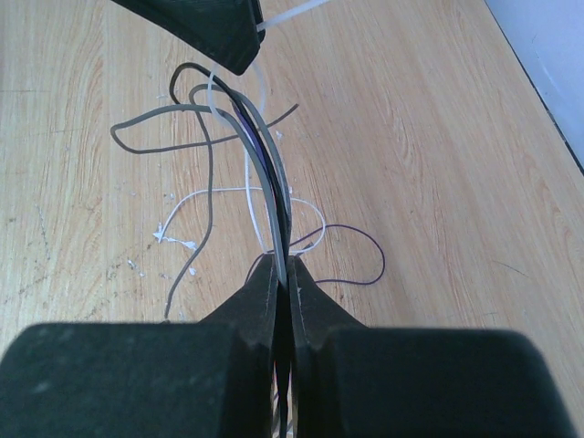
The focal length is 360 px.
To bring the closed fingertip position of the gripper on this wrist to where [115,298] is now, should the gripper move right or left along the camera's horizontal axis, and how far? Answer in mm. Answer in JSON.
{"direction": "left", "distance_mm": 140}

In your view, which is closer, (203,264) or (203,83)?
(203,264)

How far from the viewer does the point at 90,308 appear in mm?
283

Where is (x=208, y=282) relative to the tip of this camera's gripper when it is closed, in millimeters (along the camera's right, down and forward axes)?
(-69, 35, 161)

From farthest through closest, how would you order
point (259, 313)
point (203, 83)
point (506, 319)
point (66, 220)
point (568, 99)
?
point (568, 99) → point (203, 83) → point (506, 319) → point (66, 220) → point (259, 313)

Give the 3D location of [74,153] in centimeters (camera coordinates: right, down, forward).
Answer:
(-20.5, -6.3, 33.1)

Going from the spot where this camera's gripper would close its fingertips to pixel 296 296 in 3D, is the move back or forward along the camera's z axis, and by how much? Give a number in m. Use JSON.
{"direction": "back", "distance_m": 0.050}

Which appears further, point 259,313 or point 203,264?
point 203,264

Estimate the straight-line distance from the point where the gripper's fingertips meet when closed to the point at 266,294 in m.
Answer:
0.05

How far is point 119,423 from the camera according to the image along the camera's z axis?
29mm

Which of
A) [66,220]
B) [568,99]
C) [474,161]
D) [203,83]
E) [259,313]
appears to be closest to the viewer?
[259,313]

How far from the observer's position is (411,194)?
15.39 inches

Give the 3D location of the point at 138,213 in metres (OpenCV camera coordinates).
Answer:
(-0.140, -0.006, 0.321)

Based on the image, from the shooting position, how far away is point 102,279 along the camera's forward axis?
11.55 inches

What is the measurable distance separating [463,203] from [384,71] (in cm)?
19.8

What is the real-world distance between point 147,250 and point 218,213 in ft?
0.23

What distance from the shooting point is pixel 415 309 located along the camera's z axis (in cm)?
33.9

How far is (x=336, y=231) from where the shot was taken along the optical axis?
35.5 cm

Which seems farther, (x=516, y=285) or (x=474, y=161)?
(x=474, y=161)

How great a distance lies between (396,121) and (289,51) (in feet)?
0.52

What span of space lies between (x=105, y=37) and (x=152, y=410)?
0.47 m

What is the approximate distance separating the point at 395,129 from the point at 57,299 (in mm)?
380

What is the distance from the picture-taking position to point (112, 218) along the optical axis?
31.5 centimetres

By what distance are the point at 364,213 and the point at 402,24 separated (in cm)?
31.6

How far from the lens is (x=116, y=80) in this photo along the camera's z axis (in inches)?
14.64

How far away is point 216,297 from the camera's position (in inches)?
12.07

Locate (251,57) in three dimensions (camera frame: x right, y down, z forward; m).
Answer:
(-0.015, -0.056, 0.123)
